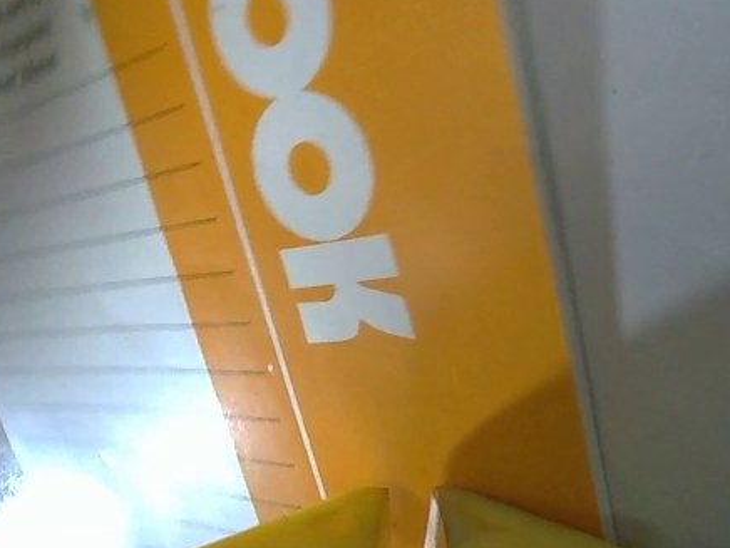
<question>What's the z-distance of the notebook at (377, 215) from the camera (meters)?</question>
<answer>0.08 m.</answer>
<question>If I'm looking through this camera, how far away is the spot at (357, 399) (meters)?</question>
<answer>0.09 m.</answer>
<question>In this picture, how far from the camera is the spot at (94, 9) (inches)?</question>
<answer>4 in.</answer>
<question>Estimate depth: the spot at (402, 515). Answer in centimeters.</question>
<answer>10 cm.</answer>
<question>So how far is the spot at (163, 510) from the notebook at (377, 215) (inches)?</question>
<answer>3 in.</answer>
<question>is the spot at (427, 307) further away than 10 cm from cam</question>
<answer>No.</answer>
